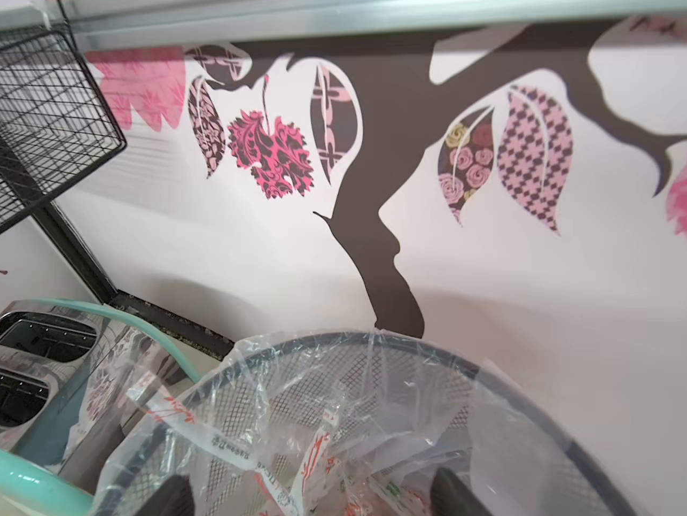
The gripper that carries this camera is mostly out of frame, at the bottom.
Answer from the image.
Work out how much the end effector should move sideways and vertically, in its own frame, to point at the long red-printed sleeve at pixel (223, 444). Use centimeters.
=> 4.9 left, 7.4 down
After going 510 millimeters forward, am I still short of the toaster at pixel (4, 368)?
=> Nope
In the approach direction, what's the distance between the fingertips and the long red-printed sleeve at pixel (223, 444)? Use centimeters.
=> 8.0
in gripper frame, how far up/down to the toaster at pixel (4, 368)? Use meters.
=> 0.127 down
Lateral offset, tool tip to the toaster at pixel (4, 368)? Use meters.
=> 0.291 left
